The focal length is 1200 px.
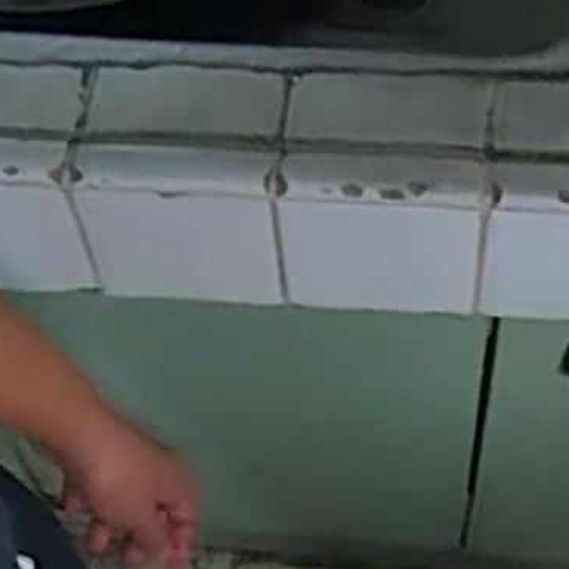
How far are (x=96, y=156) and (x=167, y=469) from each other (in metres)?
0.180

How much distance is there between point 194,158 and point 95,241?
3.22 inches

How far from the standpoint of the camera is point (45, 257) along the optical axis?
0.694 metres

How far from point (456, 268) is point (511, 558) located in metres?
0.696

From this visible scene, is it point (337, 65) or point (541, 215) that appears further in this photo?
point (337, 65)

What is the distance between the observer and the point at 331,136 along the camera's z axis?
63.6 cm

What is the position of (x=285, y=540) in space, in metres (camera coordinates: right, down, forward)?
(0.001, 0.271, 1.282)

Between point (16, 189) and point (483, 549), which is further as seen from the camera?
point (483, 549)

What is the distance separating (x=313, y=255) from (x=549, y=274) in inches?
5.07

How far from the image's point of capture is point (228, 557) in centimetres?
130.3

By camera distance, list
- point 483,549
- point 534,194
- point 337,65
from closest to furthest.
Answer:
point 534,194 → point 337,65 → point 483,549

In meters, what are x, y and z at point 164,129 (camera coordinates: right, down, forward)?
(-0.066, -0.086, 0.659)

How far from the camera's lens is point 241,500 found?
1269mm

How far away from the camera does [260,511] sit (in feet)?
4.163

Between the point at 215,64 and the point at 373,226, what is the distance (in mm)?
136

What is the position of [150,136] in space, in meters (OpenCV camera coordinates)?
(-0.073, -0.081, 0.653)

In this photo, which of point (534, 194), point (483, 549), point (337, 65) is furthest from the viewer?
point (483, 549)

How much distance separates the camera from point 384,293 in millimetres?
682

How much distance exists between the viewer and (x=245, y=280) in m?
0.690

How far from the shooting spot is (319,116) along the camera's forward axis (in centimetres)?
64.3

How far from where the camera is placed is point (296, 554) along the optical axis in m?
1.294

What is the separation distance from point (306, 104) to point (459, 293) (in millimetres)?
136
